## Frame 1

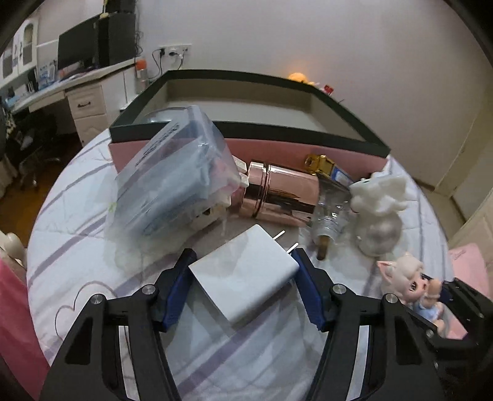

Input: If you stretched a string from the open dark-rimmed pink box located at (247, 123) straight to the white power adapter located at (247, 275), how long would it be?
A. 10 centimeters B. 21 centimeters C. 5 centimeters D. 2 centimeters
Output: A.
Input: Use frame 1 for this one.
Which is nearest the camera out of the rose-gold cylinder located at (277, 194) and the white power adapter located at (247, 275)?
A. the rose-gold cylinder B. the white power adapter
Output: B.
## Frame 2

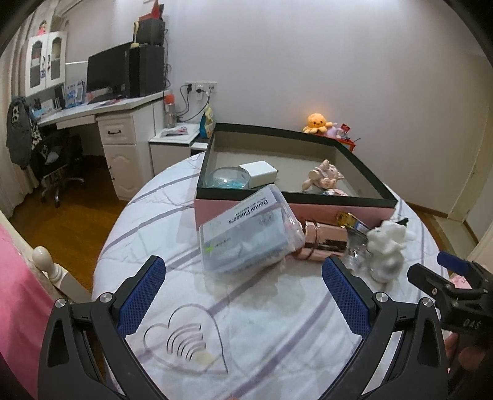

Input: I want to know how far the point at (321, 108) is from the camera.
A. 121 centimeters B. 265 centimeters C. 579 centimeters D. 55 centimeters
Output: A.
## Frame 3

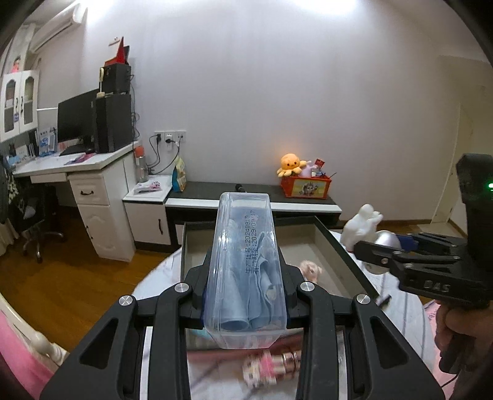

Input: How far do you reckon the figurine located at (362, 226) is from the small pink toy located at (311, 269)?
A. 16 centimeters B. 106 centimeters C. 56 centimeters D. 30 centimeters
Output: A.
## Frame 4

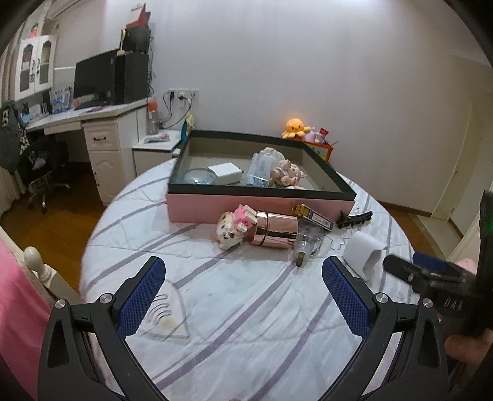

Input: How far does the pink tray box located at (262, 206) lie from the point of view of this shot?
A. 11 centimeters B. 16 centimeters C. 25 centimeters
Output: C.
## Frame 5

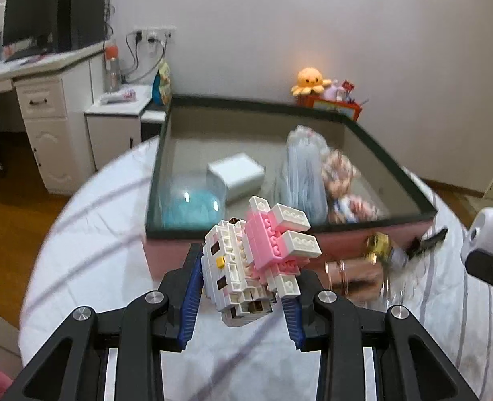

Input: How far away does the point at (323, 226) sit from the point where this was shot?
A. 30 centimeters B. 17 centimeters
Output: B.
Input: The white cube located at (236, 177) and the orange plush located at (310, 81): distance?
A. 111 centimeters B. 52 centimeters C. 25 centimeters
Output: A.
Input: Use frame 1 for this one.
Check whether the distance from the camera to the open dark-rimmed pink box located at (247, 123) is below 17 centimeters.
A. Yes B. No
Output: A.
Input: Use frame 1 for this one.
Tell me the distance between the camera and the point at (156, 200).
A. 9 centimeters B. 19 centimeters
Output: A.
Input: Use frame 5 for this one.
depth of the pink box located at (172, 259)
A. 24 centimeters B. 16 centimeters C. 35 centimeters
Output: B.
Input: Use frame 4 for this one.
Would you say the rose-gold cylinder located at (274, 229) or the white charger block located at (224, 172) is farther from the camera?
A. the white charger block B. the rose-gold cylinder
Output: A.
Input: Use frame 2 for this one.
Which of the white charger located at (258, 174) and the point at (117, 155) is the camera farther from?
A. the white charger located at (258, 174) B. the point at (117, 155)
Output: B.
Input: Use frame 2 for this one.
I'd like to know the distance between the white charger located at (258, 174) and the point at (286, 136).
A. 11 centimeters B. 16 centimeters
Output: B.
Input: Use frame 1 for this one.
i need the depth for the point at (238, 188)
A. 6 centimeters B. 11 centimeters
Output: B.
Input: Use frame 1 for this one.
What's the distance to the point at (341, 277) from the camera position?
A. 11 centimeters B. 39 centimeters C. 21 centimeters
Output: A.
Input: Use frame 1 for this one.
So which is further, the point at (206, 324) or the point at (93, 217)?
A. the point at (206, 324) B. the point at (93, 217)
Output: B.
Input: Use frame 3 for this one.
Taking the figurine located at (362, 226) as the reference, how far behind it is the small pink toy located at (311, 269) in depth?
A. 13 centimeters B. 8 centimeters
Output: A.
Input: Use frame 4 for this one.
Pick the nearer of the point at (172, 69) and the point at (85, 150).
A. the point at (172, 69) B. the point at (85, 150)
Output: A.
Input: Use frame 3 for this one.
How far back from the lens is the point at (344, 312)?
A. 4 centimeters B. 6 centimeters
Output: B.
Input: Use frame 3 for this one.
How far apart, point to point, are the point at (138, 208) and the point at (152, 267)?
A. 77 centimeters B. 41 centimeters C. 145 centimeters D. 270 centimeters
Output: B.
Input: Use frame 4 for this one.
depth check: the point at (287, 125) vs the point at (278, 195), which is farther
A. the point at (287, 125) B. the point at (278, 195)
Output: A.
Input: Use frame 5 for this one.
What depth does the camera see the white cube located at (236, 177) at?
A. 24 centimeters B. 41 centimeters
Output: A.
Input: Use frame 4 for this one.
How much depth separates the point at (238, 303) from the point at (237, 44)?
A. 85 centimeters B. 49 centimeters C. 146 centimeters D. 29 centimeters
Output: A.
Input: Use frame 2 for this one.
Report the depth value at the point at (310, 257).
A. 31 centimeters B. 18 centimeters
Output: B.
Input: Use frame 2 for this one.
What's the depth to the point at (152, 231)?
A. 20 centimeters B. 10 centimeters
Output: A.
